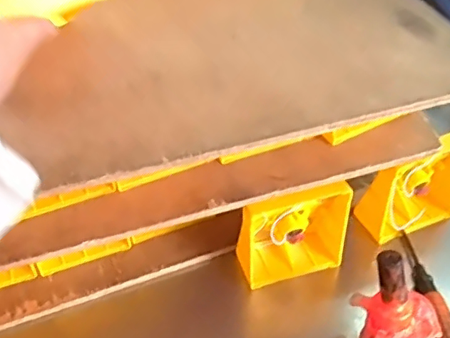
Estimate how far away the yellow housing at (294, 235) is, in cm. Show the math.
Edge pixels: (235, 249), (348, 219)
Actual span ≈ 9.6 cm
Apparent span = √((348 - 235)² + (249 - 219)²) = 117 px
Focal length ≈ 530 px
Depth = focal length × actual span / apparent span = 530 × 9.6 / 117 = 43.5 cm
